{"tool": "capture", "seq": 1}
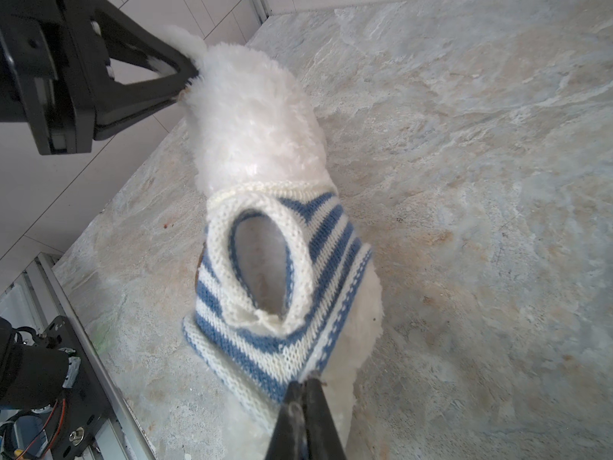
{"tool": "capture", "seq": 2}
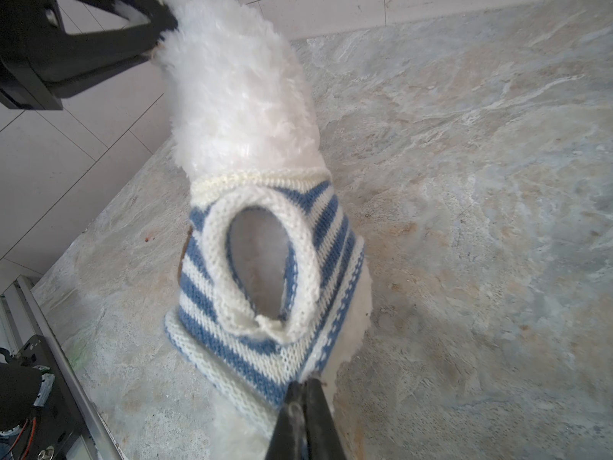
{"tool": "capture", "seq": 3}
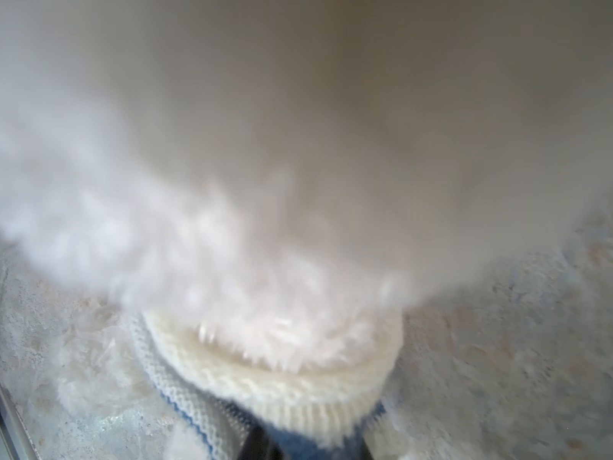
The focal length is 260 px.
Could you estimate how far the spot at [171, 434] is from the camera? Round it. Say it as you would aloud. seven inches
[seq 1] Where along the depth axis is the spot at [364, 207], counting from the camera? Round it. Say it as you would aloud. twelve inches
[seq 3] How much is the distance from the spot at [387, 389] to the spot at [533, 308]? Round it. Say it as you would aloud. three inches
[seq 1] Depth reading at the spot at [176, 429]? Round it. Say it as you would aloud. ten inches
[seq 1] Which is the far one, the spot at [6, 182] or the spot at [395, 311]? the spot at [6, 182]
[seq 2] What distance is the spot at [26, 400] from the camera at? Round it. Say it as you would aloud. eleven inches
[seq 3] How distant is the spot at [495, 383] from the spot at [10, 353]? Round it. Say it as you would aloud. sixteen inches
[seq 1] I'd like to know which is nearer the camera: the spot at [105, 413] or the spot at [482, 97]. the spot at [105, 413]
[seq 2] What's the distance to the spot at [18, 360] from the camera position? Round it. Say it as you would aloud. thirteen inches
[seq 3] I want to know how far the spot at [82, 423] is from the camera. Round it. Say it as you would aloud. eight inches
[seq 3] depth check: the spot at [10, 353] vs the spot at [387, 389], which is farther the spot at [10, 353]
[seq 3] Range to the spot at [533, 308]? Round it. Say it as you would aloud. five inches
